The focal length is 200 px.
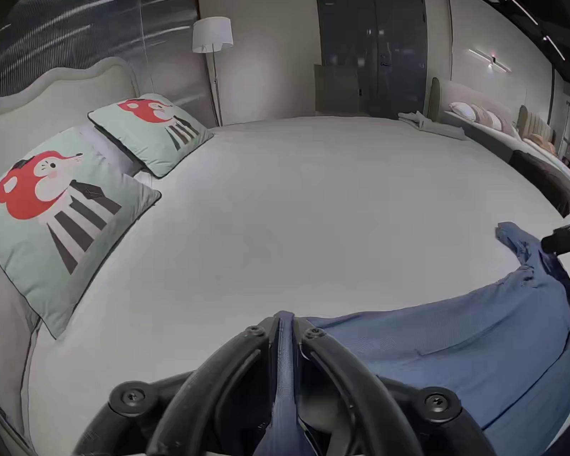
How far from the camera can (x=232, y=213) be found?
0.365 metres

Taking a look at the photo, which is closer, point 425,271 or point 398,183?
point 425,271

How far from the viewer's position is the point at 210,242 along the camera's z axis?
0.312m

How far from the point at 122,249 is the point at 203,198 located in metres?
0.208

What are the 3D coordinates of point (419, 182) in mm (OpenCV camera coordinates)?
(311, -110, 396)

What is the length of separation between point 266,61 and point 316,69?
951 mm

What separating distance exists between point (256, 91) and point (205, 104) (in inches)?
24.25

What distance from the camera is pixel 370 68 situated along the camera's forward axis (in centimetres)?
185.6

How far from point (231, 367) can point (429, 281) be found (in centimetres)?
25.8

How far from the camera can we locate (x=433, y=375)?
0.117 meters

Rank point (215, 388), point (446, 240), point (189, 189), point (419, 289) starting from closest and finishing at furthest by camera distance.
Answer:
point (215, 388)
point (419, 289)
point (446, 240)
point (189, 189)

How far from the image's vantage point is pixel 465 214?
299mm

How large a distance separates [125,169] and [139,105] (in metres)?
0.248

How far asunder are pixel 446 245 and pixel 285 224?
267 mm

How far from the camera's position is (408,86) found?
1.937m

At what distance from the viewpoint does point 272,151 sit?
23.30 inches

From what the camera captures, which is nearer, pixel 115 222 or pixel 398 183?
pixel 115 222

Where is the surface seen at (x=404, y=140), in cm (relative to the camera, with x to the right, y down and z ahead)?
(44.4, -33.3, 63.0)

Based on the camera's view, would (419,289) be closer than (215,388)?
No

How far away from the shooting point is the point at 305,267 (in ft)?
0.844

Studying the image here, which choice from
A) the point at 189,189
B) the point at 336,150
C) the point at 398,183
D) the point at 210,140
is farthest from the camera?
the point at 210,140

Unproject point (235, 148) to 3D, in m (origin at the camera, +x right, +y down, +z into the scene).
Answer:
(-0.172, -0.275, 0.658)

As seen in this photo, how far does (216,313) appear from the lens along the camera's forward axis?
0.718 feet
